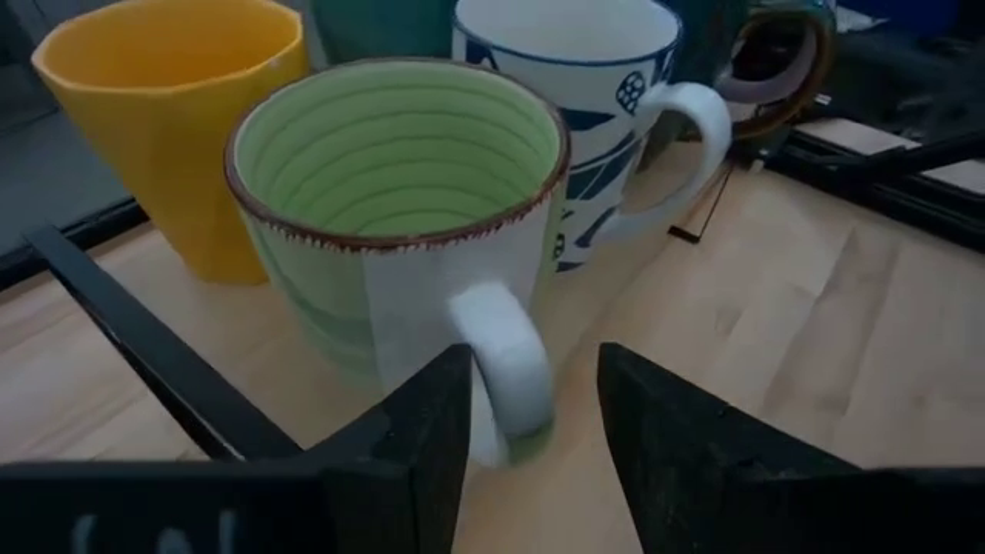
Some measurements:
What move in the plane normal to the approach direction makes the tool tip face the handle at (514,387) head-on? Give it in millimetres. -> 6 mm to the left, 3 mm down
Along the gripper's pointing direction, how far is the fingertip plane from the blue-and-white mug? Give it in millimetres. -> 70 mm
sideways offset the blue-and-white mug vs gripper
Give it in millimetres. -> 22 mm to the right
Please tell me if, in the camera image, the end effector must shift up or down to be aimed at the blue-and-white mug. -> Up
